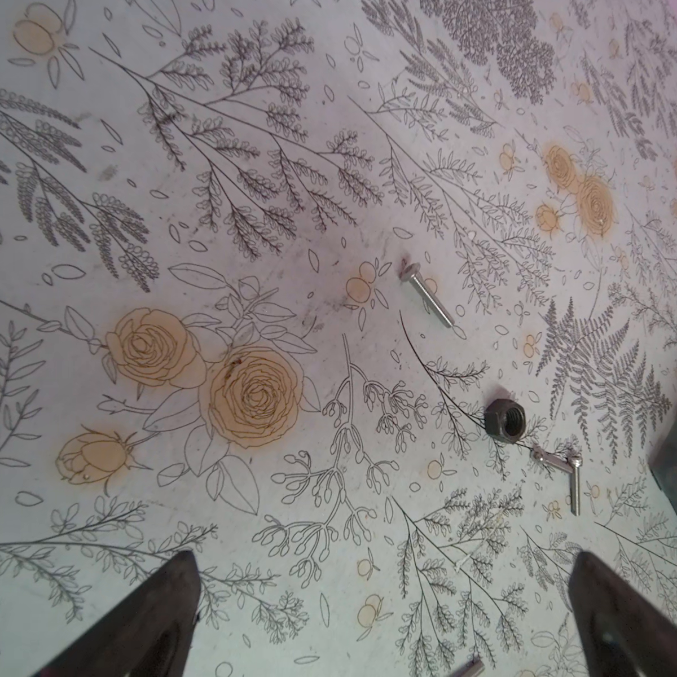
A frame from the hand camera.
To get the black nut at (505, 417) out of the picture by the shortest sideways route, do I slide it right or left?
right
In top-left-origin pixel coordinates, would checking whether the y of the silver screw at (411, 276) exceeds the y of the black nut at (505, 417) return true?
no
